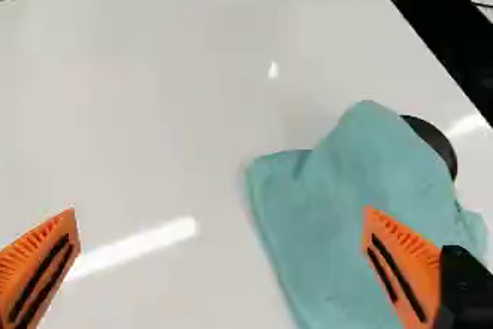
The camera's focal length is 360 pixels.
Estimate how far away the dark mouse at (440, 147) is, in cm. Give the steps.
Actual size ~ 6.1 cm
Edges: (416, 117), (456, 167)
Size in pixels = sqrt((456 - 416)**2 + (167 - 117)**2) = 64 px
Depth = focal length * actual size / size in pixels = 360 * 6.1 / 64 = 34.3 cm
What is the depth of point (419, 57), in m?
0.406
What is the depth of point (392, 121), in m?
0.304
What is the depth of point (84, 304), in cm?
29.5
